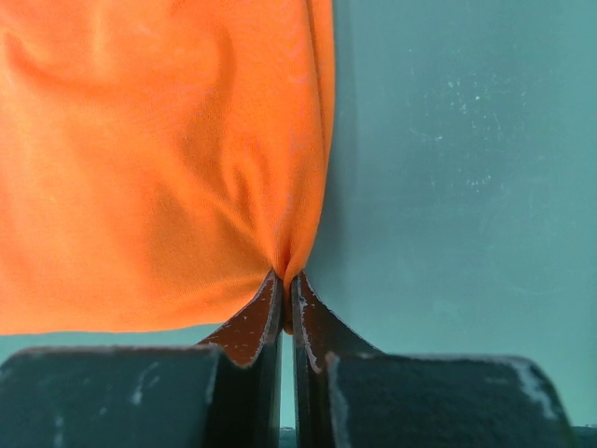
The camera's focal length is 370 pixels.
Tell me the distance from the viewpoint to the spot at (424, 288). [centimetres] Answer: 14.4
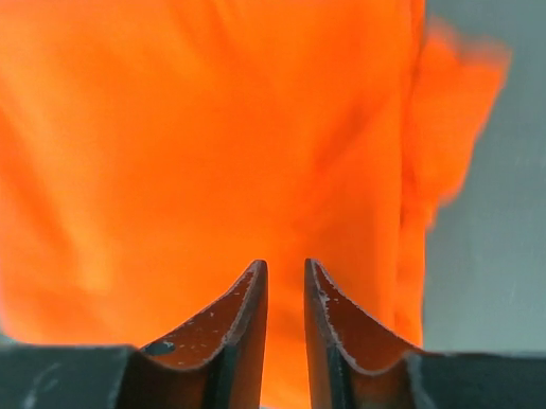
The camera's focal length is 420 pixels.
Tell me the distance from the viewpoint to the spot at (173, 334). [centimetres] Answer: 8.4
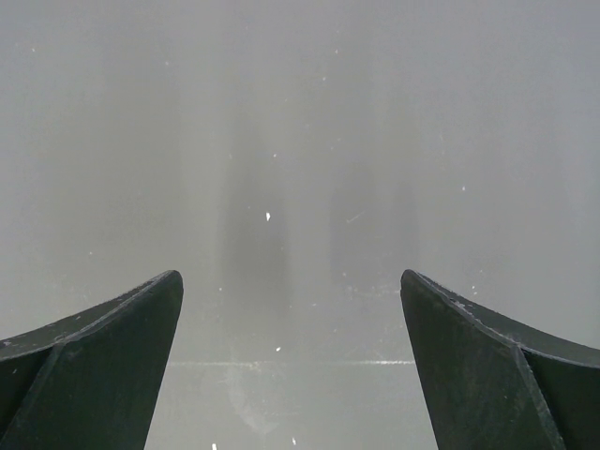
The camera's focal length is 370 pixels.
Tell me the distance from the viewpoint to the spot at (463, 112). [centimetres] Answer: 32.1
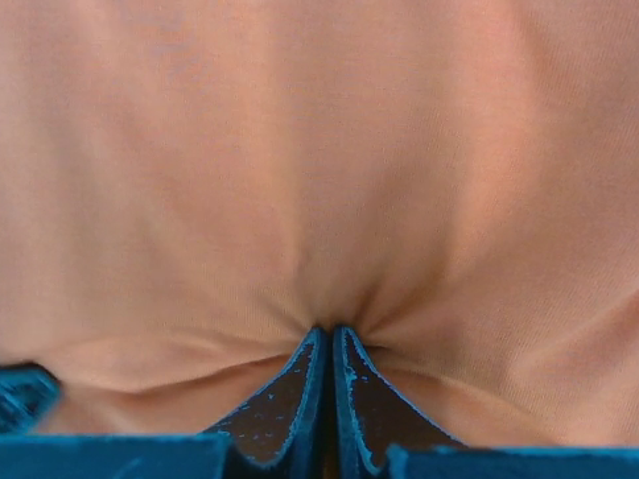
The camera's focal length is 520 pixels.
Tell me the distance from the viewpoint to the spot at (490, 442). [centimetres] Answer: 13.4
